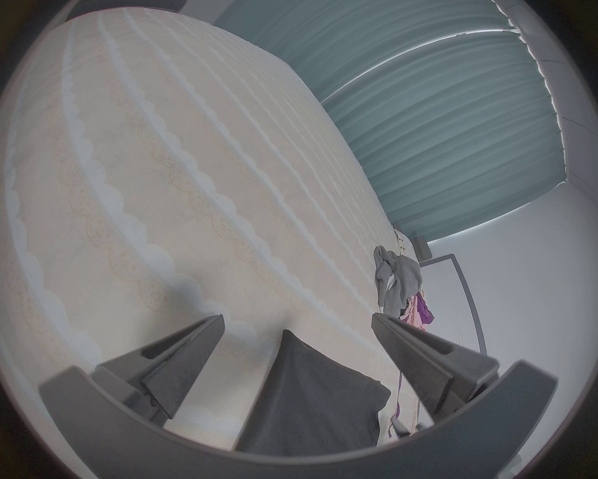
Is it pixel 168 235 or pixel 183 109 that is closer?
pixel 168 235

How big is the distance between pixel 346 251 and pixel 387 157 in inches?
51.30

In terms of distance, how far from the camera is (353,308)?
0.881ft

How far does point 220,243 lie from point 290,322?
10.6 cm

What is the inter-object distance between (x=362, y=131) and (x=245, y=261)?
4.804 feet

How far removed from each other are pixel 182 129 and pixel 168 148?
0.111 ft

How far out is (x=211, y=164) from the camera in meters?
0.14

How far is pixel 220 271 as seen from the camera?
123 millimetres

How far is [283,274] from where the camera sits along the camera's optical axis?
0.566 ft

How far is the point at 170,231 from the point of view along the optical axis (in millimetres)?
100

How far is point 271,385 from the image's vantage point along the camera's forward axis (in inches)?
4.17

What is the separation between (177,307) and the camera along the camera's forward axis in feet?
0.29

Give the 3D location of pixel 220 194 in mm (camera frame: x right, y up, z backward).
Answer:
(-75, 44, -142)

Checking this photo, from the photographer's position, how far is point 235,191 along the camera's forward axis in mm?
157

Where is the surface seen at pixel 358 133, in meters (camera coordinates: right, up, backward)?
(0.503, 0.893, -1.147)

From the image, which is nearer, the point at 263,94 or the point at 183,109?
the point at 183,109

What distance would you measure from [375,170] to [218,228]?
4.934ft

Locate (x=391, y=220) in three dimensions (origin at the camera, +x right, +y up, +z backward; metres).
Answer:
(0.952, 0.206, -1.507)

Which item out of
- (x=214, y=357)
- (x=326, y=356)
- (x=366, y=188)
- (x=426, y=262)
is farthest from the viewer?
(x=426, y=262)

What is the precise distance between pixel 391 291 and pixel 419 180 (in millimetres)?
1310

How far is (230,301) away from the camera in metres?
0.12

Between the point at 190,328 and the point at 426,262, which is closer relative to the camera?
the point at 190,328

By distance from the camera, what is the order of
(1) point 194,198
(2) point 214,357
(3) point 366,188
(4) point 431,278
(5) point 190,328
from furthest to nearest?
(4) point 431,278 → (3) point 366,188 → (1) point 194,198 → (2) point 214,357 → (5) point 190,328
